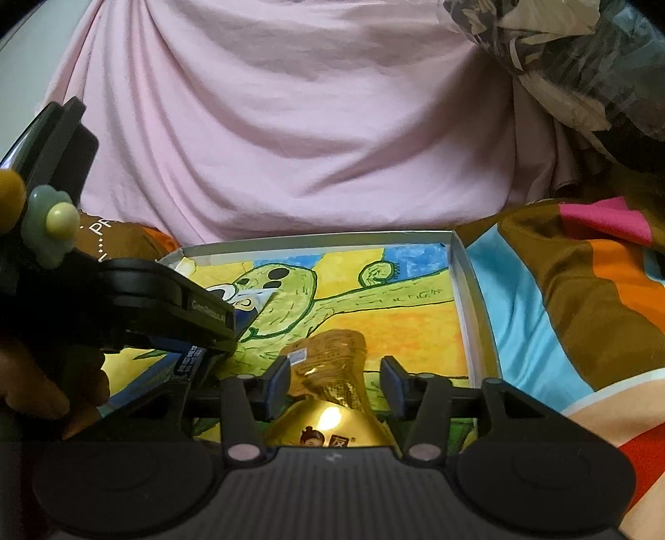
Need depth of the gold foil snack packet at pixel (333,374) from the camera.
Answer: Maybe 7.1 in.
Which lies at a shorter distance from the camera: point (266,227) or point (552,283)?
Answer: Point (552,283), it seems.
I need to know which of point (424,420) and the striped multicolour blanket at pixel (582,291) is farther from the camera.
Answer: The striped multicolour blanket at pixel (582,291).
Estimate the distance from the camera to point (402,359).
Answer: Roughly 7.8 in.
